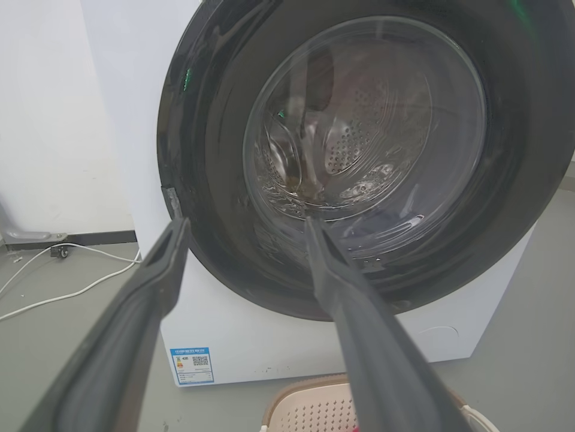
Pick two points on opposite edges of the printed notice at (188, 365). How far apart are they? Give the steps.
Actual span ~ 7.0 cm
Endpoints: (174, 367), (211, 364)
Apparent span = sqrt((211 - 174)**2 + (367 - 364)**2) = 37 px
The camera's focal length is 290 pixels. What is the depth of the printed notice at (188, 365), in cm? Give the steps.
Depth = focal length * actual span / apparent span = 290 * 7.0 / 37 = 54.9 cm
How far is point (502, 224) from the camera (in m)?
0.390
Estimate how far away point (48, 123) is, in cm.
90.1
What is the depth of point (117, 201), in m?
1.058
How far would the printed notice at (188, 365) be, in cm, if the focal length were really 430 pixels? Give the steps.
Depth = focal length * actual span / apparent span = 430 * 7.0 / 37 = 81.4 cm
